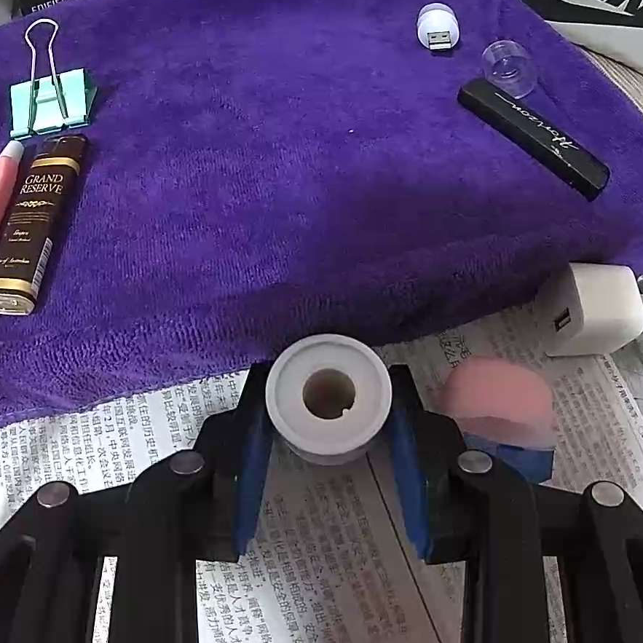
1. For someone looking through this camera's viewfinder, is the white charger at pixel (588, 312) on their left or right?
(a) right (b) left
a
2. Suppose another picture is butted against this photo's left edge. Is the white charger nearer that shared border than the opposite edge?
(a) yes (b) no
b
